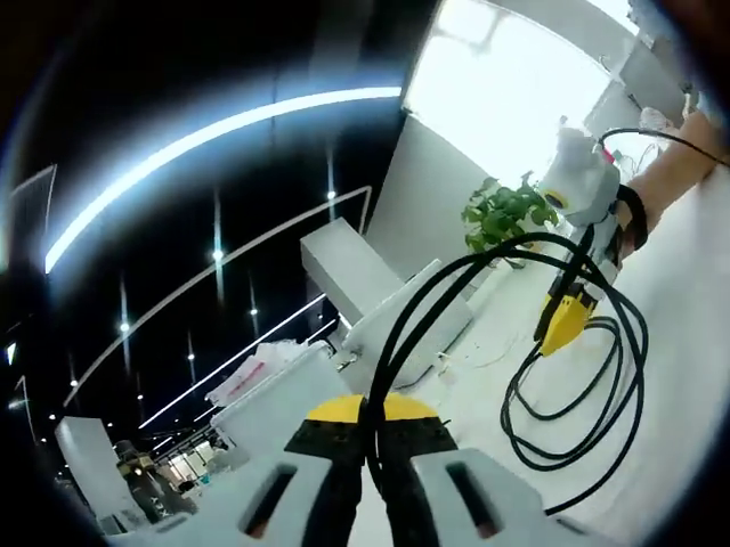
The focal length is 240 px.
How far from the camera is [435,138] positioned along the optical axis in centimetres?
247.2

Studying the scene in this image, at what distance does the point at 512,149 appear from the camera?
1866 millimetres

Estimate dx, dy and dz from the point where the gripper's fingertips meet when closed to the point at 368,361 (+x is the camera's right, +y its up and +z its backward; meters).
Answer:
(-0.010, -0.216, -0.600)

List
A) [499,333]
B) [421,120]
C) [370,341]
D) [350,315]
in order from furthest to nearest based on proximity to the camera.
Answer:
1. [350,315]
2. [421,120]
3. [370,341]
4. [499,333]

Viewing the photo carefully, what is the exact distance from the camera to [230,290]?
10.737 ft

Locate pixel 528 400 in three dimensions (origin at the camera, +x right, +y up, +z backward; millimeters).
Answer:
(174, -138, -200)

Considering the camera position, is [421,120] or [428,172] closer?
[421,120]

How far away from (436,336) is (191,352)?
15.401 ft

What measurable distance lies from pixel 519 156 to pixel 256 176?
8.974 ft

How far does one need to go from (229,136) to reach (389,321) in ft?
7.031

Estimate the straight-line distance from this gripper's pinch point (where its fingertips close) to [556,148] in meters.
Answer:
0.229

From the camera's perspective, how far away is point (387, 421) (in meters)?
0.078

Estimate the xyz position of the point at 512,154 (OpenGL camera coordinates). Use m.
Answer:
(1.416, 1.244, -1.896)

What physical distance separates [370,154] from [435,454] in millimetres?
3464

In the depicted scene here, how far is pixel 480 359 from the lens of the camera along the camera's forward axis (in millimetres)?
424

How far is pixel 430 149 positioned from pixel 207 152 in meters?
2.492

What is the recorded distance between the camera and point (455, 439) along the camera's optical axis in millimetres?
247

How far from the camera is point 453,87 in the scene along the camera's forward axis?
1873 millimetres

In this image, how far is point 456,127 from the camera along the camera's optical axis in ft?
7.178

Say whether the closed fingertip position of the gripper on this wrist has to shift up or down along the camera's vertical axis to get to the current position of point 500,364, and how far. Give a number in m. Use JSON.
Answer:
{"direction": "down", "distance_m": 0.094}

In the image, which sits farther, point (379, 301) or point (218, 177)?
point (379, 301)

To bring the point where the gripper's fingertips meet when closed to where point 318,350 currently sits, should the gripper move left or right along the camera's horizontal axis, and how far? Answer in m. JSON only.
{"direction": "left", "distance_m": 0.150}

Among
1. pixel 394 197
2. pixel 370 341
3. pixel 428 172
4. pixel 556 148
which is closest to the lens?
pixel 556 148

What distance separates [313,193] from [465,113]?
7.034ft

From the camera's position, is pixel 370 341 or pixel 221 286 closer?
pixel 370 341

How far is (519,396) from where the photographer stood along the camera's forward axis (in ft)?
0.716

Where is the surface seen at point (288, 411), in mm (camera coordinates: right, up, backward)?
(-230, -365, -546)
